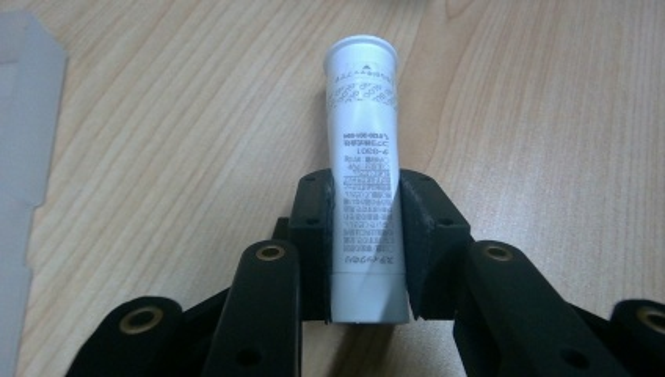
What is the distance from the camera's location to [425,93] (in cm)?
13.4

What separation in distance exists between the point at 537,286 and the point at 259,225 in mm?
79

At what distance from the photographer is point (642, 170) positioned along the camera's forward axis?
0.12 metres

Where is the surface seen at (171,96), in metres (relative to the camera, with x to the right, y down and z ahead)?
(-0.063, -0.036, 0.134)

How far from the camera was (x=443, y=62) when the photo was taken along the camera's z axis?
0.461 feet

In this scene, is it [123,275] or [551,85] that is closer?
[123,275]

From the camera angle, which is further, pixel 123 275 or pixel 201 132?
pixel 201 132

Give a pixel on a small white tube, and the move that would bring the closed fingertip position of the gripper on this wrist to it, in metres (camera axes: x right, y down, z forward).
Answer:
(364,172), offset (-0.002, -0.011, -0.022)

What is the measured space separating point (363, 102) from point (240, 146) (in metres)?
0.05

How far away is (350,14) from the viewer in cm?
15.3

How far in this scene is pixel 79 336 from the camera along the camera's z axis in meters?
0.10

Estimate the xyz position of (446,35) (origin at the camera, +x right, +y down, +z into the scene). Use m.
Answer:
(0.050, -0.066, 0.147)

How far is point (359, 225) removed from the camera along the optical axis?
0.284 ft

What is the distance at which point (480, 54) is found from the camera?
14.2 cm

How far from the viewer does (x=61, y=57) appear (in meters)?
0.14

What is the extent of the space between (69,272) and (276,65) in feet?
0.34

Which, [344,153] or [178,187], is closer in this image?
[344,153]
